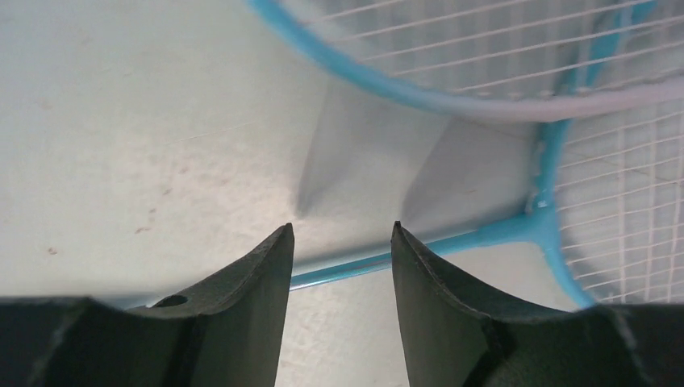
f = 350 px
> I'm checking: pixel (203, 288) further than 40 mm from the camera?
Yes
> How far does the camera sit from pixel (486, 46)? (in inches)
4.5 in
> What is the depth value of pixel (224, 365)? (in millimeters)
65 mm
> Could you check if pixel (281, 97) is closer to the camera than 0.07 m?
No
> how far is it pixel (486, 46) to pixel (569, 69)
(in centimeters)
2.9 cm
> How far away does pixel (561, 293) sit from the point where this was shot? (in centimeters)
17.1 cm
